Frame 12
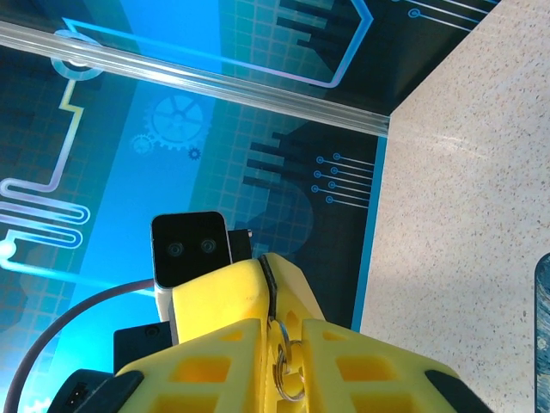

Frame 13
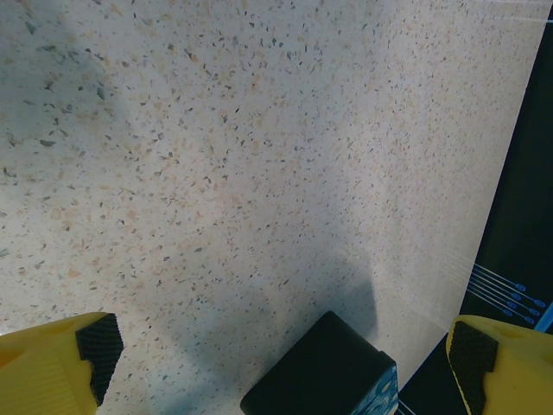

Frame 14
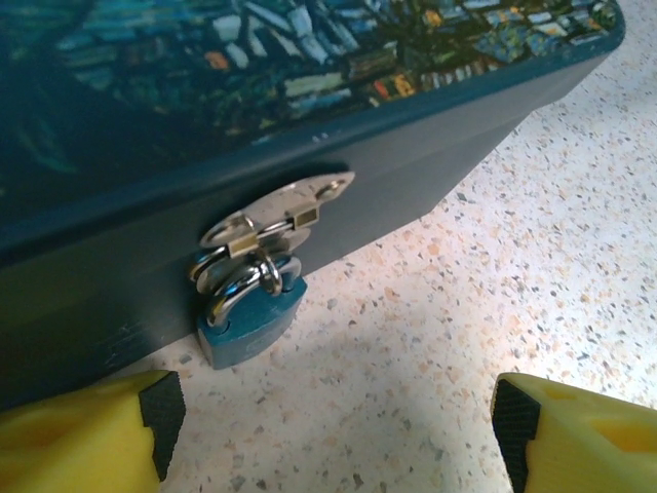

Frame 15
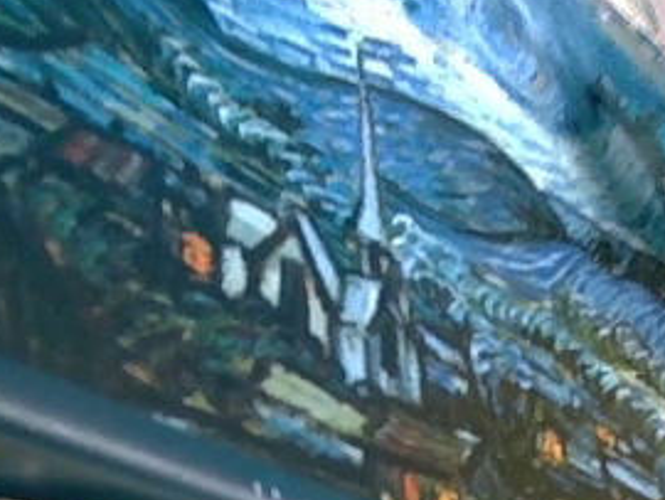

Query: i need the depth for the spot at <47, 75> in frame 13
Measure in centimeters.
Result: 11
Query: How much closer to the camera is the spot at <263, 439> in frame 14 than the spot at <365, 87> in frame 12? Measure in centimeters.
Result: 63
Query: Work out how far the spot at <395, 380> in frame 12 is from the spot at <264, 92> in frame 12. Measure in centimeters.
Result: 81
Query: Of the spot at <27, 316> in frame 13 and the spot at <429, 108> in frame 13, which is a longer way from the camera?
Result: spot at <429, 108> in frame 13
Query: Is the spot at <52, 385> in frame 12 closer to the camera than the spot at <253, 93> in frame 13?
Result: no
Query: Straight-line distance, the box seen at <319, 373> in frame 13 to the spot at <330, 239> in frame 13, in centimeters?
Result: 12
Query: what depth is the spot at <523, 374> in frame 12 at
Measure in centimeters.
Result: 29
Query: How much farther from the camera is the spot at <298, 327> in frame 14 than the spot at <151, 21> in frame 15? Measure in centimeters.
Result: 4
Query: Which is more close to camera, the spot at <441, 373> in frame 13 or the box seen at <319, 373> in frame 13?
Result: box seen at <319, 373> in frame 13
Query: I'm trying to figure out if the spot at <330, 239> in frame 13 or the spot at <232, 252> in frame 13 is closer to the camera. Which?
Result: spot at <232, 252> in frame 13
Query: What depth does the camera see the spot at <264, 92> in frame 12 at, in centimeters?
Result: 81
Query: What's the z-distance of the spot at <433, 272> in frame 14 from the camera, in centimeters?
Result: 13
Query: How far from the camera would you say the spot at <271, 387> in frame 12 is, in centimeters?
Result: 11
